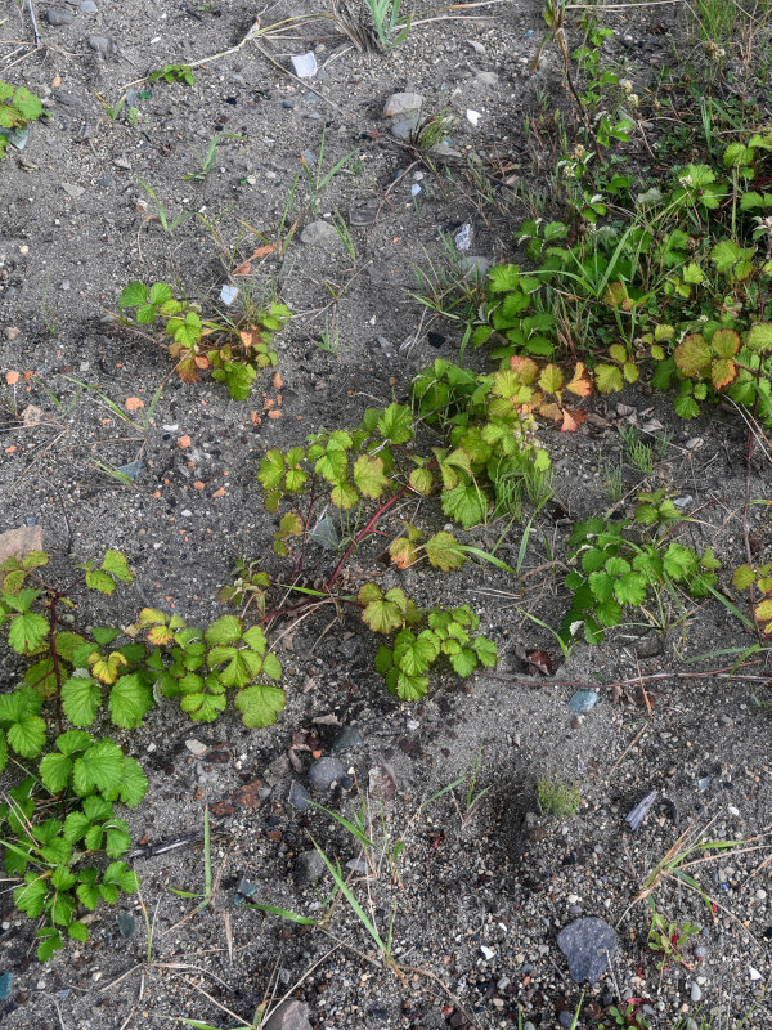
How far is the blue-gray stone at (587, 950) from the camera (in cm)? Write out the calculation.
Opposite edges: (588, 917), (588, 982)
Actual span ≈ 13.5 cm
Span in the image = 982 − 917 = 65 px
Focal length ≈ 970 px
Distance = focal length × actual span / span in the image = 970 × 13.5 / 65 = 201.5 cm
